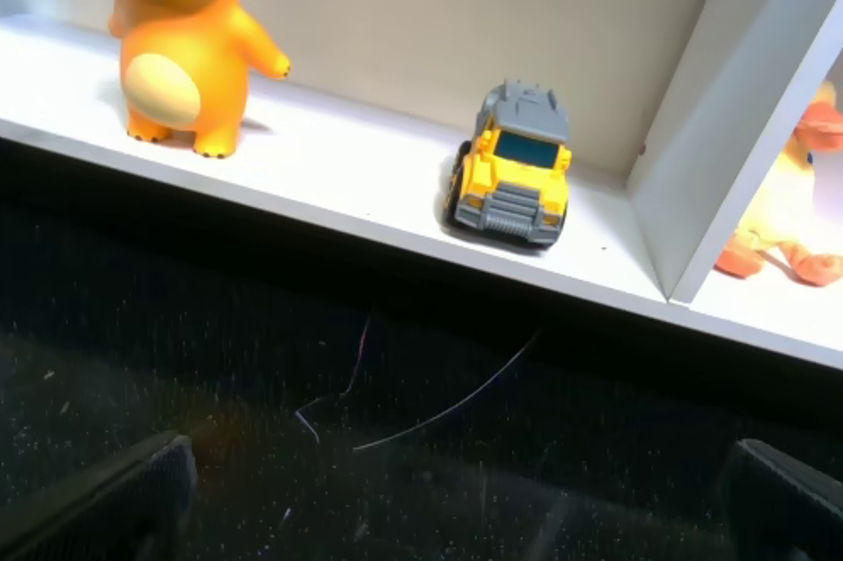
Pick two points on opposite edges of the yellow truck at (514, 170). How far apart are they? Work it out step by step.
Actual span ≈ 8.0 cm
Edge pixels: (499, 233), (535, 86)
Span in the image = √((535 - 499)² + (233 - 86)²) = 151 px
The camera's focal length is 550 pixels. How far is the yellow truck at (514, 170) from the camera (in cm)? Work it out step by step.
Depth = focal length · actual span / span in the image = 550 · 8.0 / 151 = 29.1 cm
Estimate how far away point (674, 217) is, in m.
0.322
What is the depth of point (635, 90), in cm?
41.7
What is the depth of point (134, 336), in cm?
32.0
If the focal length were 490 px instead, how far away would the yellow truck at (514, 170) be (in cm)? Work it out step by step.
Depth = focal length · actual span / span in the image = 490 · 8.0 / 151 = 26.0 cm
